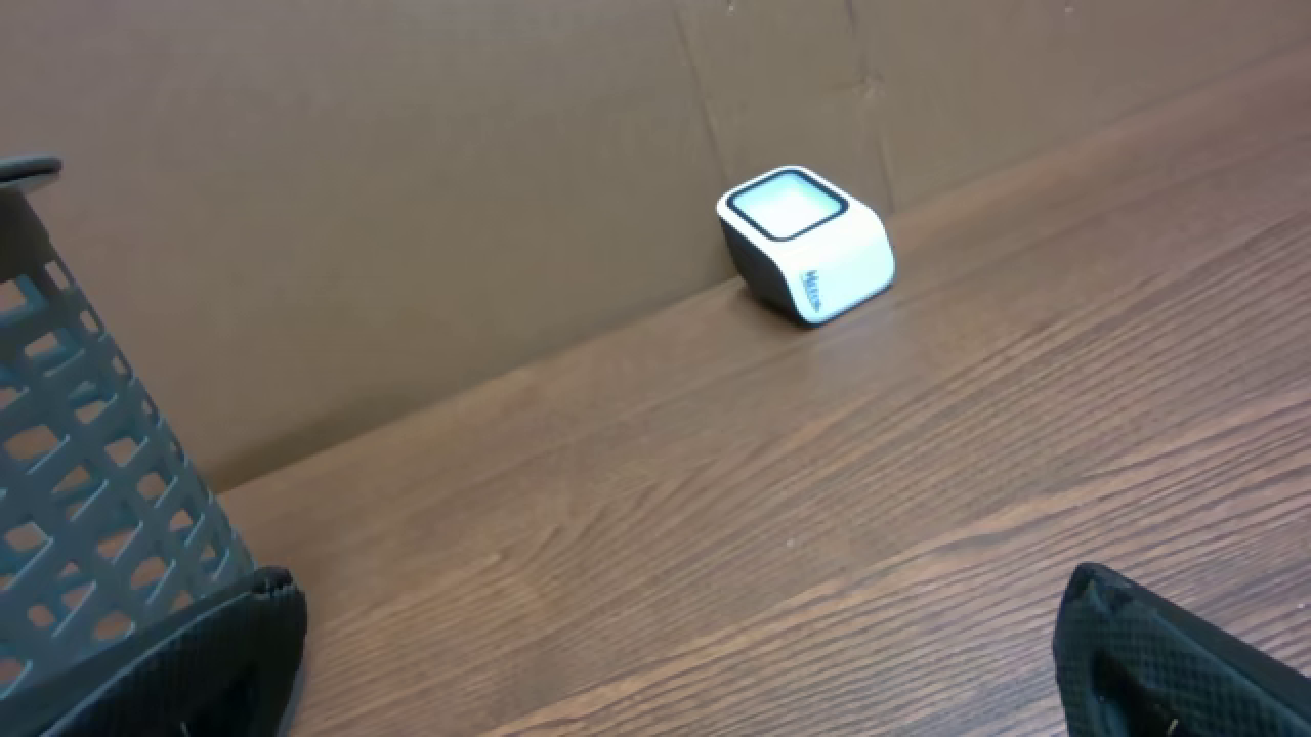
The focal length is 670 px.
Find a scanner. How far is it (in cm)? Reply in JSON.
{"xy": [804, 244], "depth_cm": 48.7}
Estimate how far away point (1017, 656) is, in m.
0.25
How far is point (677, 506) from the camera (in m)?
0.38
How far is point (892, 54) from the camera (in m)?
0.58
